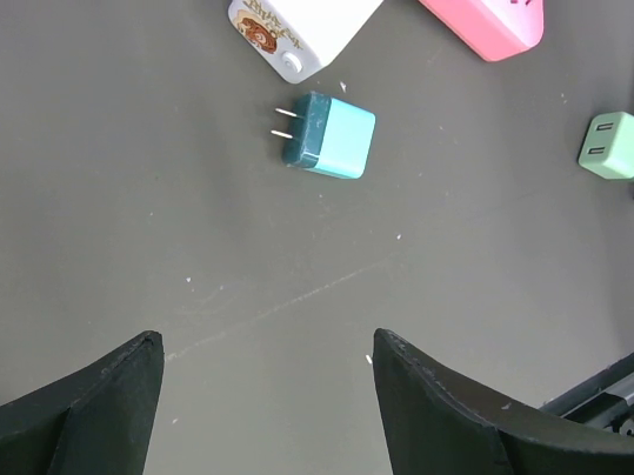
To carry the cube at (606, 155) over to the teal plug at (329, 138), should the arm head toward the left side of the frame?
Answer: Yes
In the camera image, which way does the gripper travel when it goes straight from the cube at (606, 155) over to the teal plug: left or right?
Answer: Left
